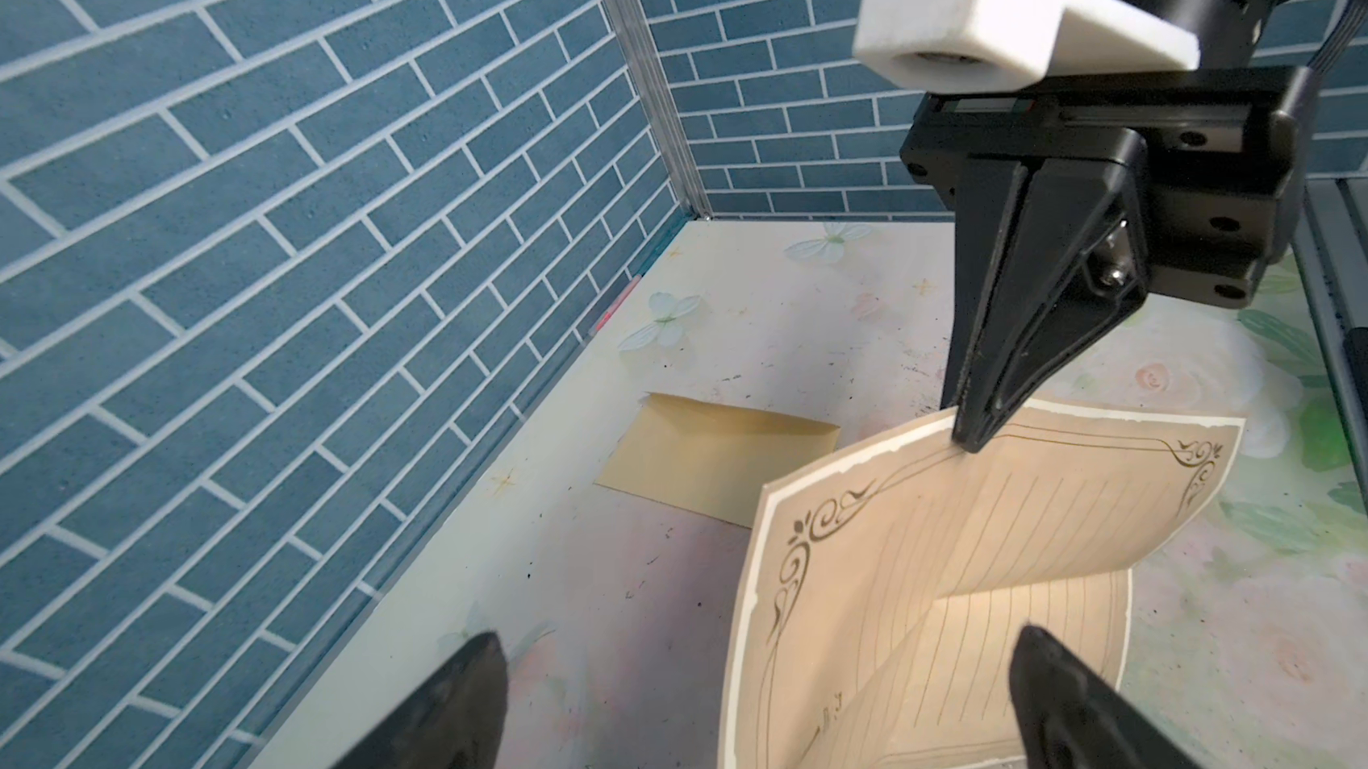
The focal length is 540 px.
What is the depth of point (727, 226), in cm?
81.5
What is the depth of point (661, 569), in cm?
45.2
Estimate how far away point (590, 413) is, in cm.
60.7
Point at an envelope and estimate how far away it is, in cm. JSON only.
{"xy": [713, 463], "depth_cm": 51.2}
